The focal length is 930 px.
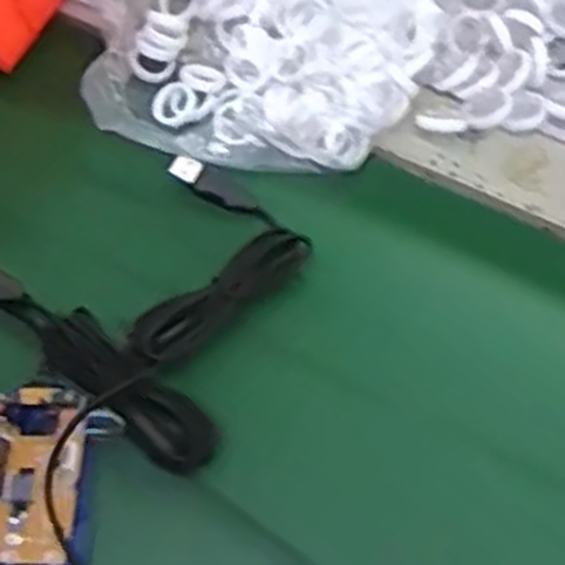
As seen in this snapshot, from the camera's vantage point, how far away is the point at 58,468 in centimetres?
40.9

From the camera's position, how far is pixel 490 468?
18.01 inches

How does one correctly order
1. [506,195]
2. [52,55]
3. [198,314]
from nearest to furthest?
1. [198,314]
2. [506,195]
3. [52,55]

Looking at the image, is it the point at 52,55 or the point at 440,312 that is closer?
the point at 440,312

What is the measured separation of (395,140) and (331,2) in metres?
0.084

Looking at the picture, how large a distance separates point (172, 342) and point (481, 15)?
0.852ft

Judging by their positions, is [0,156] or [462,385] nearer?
[462,385]

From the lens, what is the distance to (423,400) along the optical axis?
1.550 ft

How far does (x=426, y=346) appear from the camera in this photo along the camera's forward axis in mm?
477

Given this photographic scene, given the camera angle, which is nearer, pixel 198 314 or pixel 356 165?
pixel 198 314

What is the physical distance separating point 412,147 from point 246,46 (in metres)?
0.105

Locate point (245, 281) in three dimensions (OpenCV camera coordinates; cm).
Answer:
(-1.8, 0.0, 44.7)

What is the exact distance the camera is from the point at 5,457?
0.417 m

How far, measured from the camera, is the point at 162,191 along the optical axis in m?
0.487

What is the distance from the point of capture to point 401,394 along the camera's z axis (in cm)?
47.5

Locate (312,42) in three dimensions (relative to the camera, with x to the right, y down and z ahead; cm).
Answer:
(1.6, -12.8, 50.1)

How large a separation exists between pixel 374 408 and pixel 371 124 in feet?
0.488

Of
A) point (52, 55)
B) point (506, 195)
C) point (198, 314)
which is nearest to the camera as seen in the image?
point (198, 314)

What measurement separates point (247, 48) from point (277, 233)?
11.5 cm

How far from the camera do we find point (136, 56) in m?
0.524

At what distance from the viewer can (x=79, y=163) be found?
0.503 m

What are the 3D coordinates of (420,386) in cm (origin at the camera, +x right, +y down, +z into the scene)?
(7.0, 5.3, 47.4)

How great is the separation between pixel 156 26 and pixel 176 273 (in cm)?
15.5
